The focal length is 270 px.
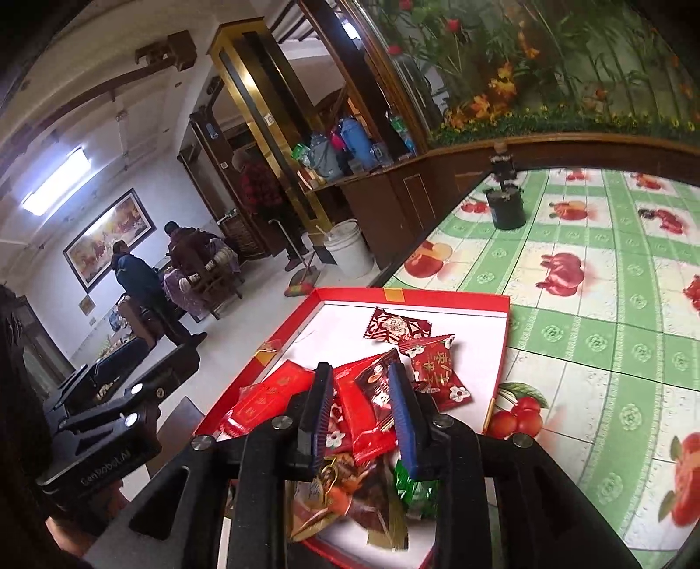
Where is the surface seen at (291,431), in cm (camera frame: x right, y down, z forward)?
(-2.0, 3.9, 7.3)

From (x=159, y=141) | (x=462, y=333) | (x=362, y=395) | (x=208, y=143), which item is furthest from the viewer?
(x=159, y=141)

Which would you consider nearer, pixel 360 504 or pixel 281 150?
pixel 360 504

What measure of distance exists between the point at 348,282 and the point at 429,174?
1.050m

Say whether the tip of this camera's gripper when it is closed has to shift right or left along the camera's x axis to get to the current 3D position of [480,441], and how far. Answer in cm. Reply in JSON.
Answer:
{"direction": "right", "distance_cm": 3.6}

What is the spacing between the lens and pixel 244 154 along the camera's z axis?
2463 millimetres

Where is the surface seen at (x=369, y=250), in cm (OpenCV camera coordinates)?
(10.1, -40.3, 208.8)

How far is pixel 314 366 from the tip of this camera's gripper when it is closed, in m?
0.181

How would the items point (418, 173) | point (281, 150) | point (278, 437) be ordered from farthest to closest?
1. point (281, 150)
2. point (418, 173)
3. point (278, 437)

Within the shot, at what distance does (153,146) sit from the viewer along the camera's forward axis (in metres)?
3.157

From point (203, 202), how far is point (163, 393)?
5.402m

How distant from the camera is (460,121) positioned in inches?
43.09

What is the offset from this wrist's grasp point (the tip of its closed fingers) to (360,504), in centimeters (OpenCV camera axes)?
(0.1, 8.4, -0.2)

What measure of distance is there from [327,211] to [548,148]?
170.2cm

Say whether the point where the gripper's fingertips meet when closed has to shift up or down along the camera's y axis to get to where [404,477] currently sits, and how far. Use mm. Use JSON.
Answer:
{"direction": "down", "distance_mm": 78}

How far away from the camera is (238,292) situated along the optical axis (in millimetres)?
3097

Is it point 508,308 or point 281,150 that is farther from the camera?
point 281,150

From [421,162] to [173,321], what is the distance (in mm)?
2824

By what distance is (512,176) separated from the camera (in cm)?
51.7

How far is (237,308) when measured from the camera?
110.12 inches

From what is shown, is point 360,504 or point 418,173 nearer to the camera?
point 360,504

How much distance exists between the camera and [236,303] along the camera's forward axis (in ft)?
9.724

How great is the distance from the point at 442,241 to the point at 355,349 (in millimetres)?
242

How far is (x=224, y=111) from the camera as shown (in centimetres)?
307.9

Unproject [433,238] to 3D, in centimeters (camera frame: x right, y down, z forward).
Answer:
(12.6, -10.3, 42.3)

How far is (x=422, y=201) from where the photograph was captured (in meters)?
1.484

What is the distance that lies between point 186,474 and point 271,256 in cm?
398.6
